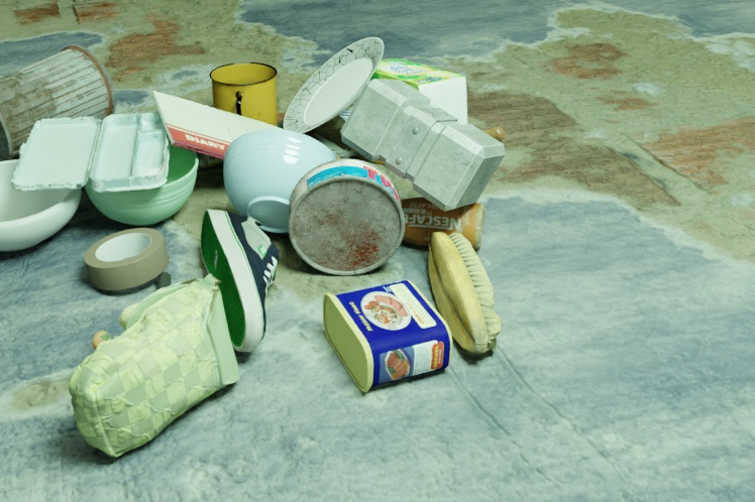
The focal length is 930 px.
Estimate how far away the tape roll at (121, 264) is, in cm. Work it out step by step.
Edge pixels: (84, 260), (168, 260)
True size parallel to the image plane ≈ 9.8 cm
Size in the image = 168 - 84 = 84 px
Distance = focal length * true size / size in the image = 930 * 9.8 / 84 = 108.5 cm
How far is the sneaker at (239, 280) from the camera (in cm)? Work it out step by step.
Edge pixels: (239, 215), (239, 352)
True size parallel to the image plane ≈ 15.0 cm
Size in the image = 352 - 215 = 137 px
Distance = focal length * true size / size in the image = 930 * 15.0 / 137 = 101.8 cm
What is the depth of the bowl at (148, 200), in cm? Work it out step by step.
Edge pixels: (94, 205), (198, 159)
True size parallel to the image plane ≈ 14.6 cm
Size in the image = sqrt((198 - 94)^2 + (205 - 159)^2) = 114 px
Distance = focal length * true size / size in the image = 930 * 14.6 / 114 = 119.1 cm
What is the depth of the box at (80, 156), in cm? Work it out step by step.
Edge pixels: (19, 153), (169, 152)
True size parallel to the image plane ≈ 18.9 cm
Size in the image = sqrt((169 - 19)^2 + (153 - 152)^2) = 150 px
Distance = focal length * true size / size in the image = 930 * 18.9 / 150 = 117.2 cm
